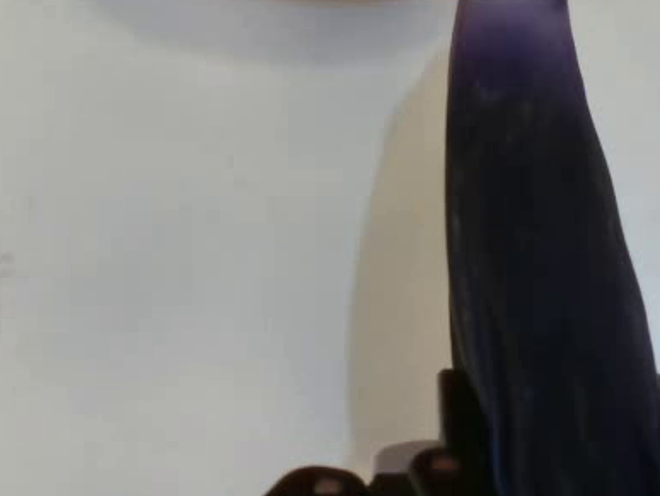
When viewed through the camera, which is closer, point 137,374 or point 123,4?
point 137,374

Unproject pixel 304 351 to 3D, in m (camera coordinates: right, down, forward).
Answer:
(-0.008, 0.032, 0.318)

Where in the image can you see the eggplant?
(541, 270)

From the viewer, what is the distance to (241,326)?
32.3 cm

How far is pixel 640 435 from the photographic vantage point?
0.513 feet

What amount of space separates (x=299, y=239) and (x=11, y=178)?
0.10 metres

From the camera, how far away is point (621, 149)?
0.32 metres

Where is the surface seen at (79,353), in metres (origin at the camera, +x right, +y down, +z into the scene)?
(-0.078, 0.033, 0.328)

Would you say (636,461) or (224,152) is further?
(224,152)

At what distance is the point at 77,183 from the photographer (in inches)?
13.44

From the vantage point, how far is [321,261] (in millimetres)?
324

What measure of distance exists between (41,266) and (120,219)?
2.9 cm

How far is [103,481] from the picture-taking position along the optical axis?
1.042ft

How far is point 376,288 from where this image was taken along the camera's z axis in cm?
31.9

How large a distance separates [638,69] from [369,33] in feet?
0.29

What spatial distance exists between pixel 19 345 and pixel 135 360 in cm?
3.8

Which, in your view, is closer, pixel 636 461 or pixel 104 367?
pixel 636 461

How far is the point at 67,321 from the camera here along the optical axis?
1.086 ft
